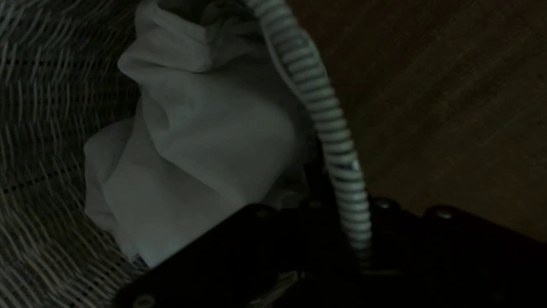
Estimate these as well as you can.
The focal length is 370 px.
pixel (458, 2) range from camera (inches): 13.3
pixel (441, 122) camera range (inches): 14.4
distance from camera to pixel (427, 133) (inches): 14.7
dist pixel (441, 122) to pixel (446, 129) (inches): 0.3
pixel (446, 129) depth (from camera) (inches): 14.4
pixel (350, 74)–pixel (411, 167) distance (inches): 4.6
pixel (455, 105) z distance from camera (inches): 14.0
